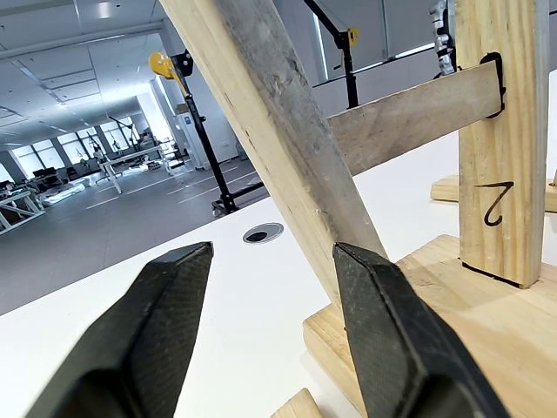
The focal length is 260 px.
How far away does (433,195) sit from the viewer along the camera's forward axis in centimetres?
31.4

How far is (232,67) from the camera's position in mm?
74

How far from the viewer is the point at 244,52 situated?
0.232ft

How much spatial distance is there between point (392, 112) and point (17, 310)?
49.6cm

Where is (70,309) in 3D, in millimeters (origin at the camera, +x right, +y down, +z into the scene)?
(-251, 98, 319)

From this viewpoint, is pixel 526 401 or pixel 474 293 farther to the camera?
pixel 474 293

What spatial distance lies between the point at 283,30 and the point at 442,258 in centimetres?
17.5

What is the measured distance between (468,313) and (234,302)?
0.585ft

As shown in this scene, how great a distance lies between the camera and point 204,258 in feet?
0.30

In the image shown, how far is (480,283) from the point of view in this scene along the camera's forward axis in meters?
0.16

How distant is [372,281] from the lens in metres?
0.07

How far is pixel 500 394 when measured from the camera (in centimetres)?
10.5

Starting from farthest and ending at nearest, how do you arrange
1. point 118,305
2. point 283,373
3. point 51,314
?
point 51,314
point 283,373
point 118,305

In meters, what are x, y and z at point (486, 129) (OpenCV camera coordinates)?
(0.109, -0.052, 0.138)

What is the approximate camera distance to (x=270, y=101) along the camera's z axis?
0.07 metres

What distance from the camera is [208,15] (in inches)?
2.69

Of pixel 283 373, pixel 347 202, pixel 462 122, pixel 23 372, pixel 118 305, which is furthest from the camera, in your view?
pixel 23 372

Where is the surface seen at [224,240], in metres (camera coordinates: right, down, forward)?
(-0.077, 0.017, 0.372)

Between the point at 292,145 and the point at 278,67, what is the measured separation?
2.1cm

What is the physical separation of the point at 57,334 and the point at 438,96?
383mm

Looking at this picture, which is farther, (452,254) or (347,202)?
(452,254)

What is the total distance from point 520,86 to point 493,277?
10.3 centimetres

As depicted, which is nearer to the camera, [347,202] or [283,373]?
[347,202]
